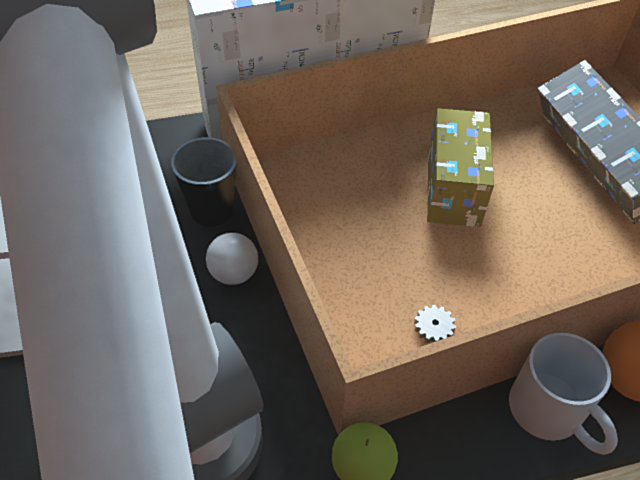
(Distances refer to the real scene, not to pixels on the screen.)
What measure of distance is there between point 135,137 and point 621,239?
63.2 cm

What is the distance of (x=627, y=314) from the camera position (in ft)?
2.31

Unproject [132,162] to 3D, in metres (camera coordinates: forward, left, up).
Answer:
(0.349, 0.093, 0.039)

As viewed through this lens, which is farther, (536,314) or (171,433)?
(536,314)

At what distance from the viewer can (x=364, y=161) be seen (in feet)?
2.96

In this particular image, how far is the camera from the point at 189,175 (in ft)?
2.71

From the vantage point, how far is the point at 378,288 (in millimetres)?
783

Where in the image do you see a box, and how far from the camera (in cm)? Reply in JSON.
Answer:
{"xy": [459, 168], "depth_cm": 79.6}

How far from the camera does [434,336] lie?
735 millimetres

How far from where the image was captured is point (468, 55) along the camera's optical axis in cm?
90.9

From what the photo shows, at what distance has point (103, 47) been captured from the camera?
0.35m

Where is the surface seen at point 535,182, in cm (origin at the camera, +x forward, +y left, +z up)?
(88.7, -27.2, 7.3)

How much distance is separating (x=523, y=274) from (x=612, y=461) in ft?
0.72

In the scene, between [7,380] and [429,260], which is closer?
[7,380]

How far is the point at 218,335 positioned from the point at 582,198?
52.3 centimetres

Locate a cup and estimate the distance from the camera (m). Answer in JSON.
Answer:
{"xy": [206, 167], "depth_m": 0.832}

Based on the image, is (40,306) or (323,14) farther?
(323,14)

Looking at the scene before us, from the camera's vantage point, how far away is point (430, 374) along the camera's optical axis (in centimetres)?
63.6

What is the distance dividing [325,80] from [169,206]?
0.44 metres
